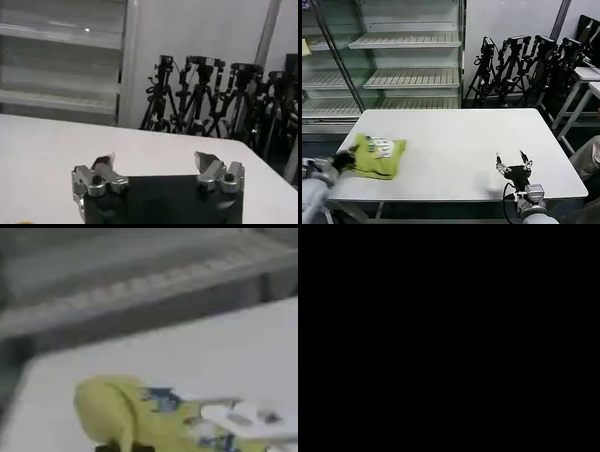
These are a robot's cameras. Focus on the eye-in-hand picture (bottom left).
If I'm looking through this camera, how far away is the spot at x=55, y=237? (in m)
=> 1.304 m.
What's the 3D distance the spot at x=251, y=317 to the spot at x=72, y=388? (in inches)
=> 11.1 in.
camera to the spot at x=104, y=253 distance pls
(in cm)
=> 134.9 cm.
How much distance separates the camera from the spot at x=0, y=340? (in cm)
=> 104.1 cm.
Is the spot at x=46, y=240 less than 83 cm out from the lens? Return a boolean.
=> False
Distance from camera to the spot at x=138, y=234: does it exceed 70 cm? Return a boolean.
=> True
